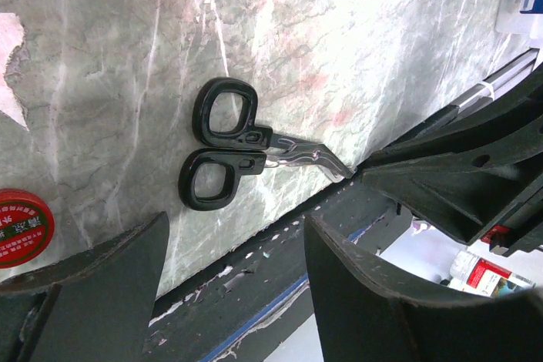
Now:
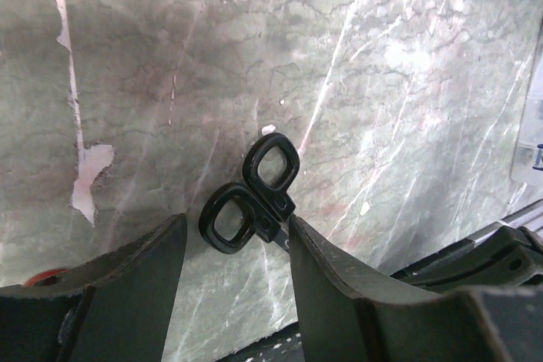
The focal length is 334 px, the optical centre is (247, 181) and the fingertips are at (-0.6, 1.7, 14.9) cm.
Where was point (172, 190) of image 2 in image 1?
[117, 72]
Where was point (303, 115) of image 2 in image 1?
out of view
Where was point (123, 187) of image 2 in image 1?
[51, 73]
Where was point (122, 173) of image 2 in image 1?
[43, 54]
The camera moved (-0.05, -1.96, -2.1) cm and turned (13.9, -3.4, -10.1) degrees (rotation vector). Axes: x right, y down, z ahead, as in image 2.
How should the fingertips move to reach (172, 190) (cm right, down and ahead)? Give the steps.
In image 1: (117, 72)
Lens distortion: small
Corrected for the turn = (117, 72) rotated by (-13.9, 3.4, 10.1) degrees = (158, 140)
Parallax in y = 140 − 190 = -50 px
Pixels from centre = 140 − 181 = -41 px
Depth = (focal length × move down − pixels from centre × move ahead) / parallax = (334 × (-1.96) − (-41) × (-2.1)) / (-50) = (-654.64 − 86.1) / (-50) = -740.74 / (-50) = 14.8 cm
Right of the camera = (x − centre x) × depth / focal length = (172 − 247) × 14.8 / 334 = -3.3 cm
Down from the camera = (y − centre y) × depth / focal length = (190 − 181) × 14.8 / 334 = 0.4 cm
Offset = (right, down, depth) − fingertips = (-3.3, 0.4, 14.8) − (-0.6, 1.7, 14.9) = (-2.7, -1.3, -0.1) cm
Is that point where the fingertips would close? maybe
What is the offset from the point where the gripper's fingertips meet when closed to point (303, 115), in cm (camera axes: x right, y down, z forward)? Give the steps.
In image 1: out of view, so can't triangulate
Depth ≈ 17.5 cm
Right of the camera = (x − centre x) × depth / focal length = (303 − 247) × 17.5 / 334 = 2.9 cm
Down from the camera = (y − centre y) × depth / focal length = (115 − 181) × 17.5 / 334 = -3.5 cm
Offset = (right, down, depth) − fingertips = (2.9, -3.5, 17.5) − (-0.6, 1.7, 14.9) = (3.5, -5.2, 2.6) cm
Is that point where the fingertips would close? no
